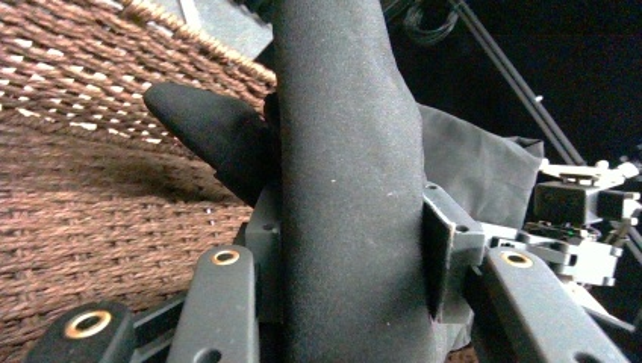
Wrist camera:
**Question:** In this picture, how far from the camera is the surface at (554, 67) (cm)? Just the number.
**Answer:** 106.5

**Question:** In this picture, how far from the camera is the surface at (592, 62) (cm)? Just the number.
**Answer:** 101.1

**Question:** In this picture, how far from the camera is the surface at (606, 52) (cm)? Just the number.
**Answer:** 99.2

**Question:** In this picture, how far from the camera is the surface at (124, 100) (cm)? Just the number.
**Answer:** 21.8

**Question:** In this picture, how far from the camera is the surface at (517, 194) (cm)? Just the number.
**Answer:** 21.7

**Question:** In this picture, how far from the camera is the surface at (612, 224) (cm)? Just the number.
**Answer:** 25.2

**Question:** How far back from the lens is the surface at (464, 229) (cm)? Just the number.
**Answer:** 7.4

